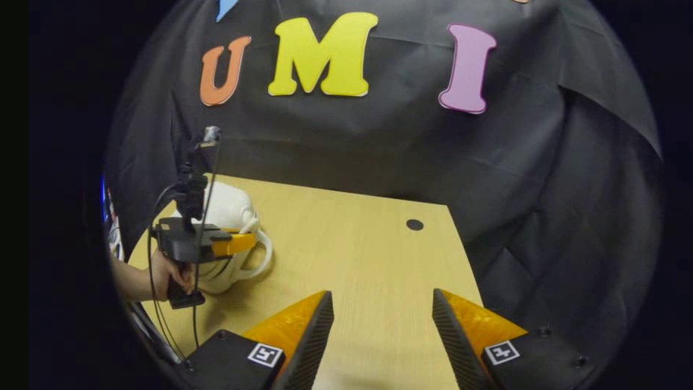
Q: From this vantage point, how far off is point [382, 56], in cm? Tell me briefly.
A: The distance from the camera to point [382, 56] is 56.6 cm.
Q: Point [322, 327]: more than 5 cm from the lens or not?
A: Yes
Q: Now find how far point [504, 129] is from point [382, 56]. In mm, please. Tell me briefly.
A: As the crow flies, point [382, 56] to point [504, 129] is 473 mm.
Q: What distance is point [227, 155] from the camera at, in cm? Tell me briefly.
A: Relative to the camera, point [227, 155] sits at a depth of 87.0 cm.
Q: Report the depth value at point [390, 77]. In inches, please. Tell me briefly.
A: Along the camera's viewing axis, point [390, 77] is 23.3 in out.
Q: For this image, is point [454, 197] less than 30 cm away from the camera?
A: No
